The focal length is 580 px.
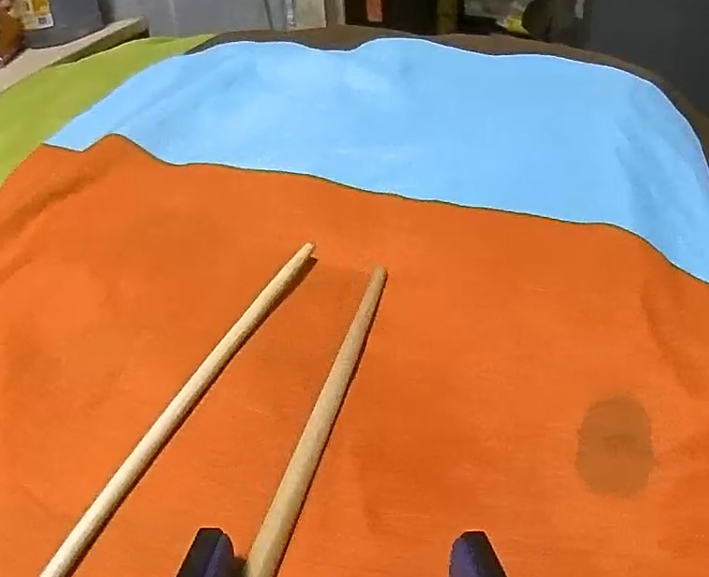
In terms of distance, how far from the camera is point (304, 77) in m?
0.316

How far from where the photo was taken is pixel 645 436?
0.136 m

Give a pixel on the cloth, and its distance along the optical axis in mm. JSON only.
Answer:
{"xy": [531, 352], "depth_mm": 161}

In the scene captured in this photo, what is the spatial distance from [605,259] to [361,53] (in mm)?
223

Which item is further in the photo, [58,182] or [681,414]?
[58,182]

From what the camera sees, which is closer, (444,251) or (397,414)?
(397,414)

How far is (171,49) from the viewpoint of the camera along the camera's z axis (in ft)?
1.406

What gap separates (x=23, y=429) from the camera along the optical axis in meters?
0.151

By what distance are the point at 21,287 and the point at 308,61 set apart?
217 millimetres

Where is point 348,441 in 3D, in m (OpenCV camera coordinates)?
(-0.001, 0.039, 0.142)

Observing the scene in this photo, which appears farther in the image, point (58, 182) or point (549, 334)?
point (58, 182)

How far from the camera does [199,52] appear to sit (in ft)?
1.286

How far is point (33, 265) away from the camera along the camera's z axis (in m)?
0.213

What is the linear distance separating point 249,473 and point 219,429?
17mm

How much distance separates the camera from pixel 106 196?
0.244 meters

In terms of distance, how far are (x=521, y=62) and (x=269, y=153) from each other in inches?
6.81

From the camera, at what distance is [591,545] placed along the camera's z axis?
4.51 inches

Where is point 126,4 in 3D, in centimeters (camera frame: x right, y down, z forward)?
(-30.1, -40.4, 67.7)
